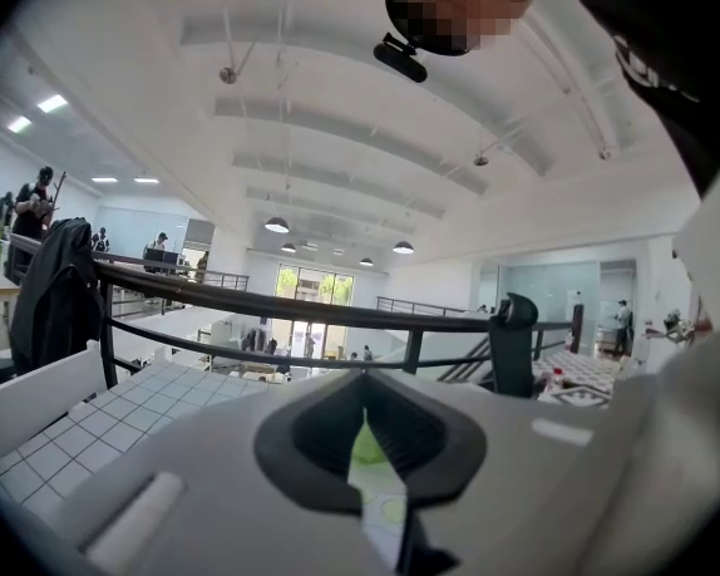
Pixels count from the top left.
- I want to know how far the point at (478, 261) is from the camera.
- 14.0ft
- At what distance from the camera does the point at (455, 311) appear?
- 14.5ft
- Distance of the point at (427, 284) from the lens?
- 17.5ft
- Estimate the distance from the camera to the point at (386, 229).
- 18.4ft
